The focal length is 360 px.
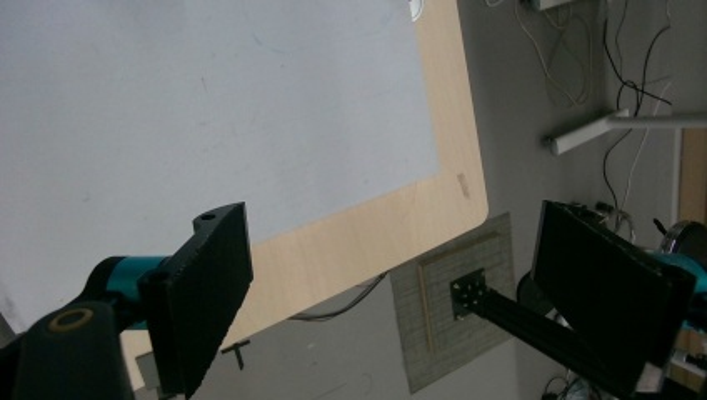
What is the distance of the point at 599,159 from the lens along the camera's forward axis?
174.7cm

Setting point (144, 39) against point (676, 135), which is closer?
point (144, 39)

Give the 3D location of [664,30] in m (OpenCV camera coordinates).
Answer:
(1.574, -0.853, 1.822)

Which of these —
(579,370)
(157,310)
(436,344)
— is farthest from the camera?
(436,344)

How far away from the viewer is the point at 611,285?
77 mm

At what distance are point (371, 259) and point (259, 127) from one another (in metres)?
0.23

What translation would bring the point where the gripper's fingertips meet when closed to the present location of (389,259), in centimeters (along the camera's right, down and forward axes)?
(4.4, 7.9, 41.1)

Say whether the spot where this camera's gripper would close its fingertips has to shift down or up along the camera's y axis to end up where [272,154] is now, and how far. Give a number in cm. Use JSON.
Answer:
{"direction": "up", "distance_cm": 5.8}

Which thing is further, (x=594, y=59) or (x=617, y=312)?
(x=594, y=59)

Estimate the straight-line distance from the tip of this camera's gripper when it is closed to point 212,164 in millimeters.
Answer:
318

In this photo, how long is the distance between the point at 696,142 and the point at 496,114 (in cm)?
148.2

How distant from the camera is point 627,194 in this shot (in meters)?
1.90

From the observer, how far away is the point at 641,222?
6.543 ft

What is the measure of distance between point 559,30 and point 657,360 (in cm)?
180.5

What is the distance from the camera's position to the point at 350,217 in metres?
0.48

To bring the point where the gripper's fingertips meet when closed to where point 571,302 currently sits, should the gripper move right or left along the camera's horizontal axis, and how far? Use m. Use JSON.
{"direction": "right", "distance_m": 0.046}

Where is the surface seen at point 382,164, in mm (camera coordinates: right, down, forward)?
(39, -46, 472)

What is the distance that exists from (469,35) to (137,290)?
57.67 inches

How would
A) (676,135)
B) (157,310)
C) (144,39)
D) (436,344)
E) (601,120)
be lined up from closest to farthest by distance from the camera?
(157,310) → (144,39) → (436,344) → (601,120) → (676,135)

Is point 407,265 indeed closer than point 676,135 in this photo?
Yes

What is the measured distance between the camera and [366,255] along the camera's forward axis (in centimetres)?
50.5

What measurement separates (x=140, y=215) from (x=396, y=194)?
1.021ft

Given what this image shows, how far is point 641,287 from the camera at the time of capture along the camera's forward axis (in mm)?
70

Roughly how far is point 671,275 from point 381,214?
44.0 cm

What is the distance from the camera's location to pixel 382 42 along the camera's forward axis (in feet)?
1.46

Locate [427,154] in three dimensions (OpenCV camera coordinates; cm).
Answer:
(10.3, -6.2, 49.9)

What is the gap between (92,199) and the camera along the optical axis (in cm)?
34.4
